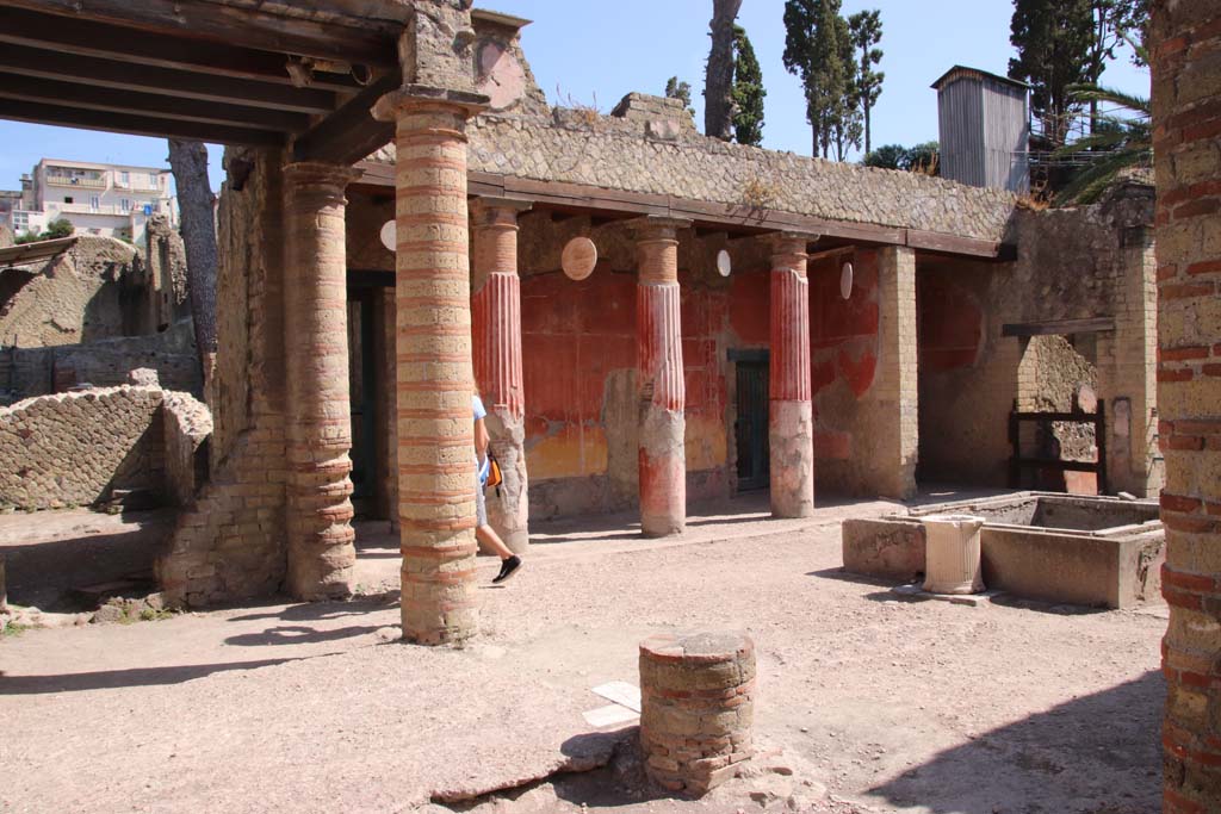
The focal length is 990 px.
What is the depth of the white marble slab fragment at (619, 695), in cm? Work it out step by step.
Edge pixels: (592, 688), (641, 708)
Actual size ≈ 27.7 cm
Size in pixels = √((641 - 592)² + (708 - 688)²) = 53 px
Distance = focal length × actual size / size in pixels = 990 × 27.7 / 53 = 517.4 cm
